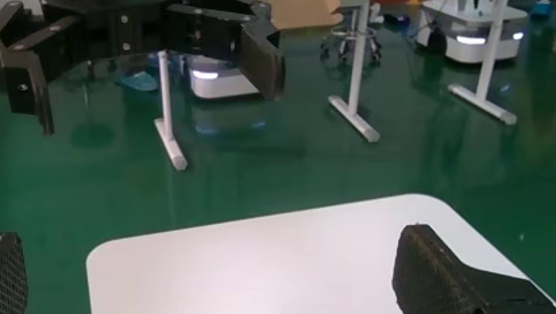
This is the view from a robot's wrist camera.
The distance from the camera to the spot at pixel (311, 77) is 3.631 metres.
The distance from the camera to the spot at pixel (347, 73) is 3.700 metres.
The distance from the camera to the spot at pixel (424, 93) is 3.473 metres.
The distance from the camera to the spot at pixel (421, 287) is 0.142 metres.
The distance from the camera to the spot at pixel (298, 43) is 4.181 metres.
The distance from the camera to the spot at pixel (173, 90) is 3.387 metres.
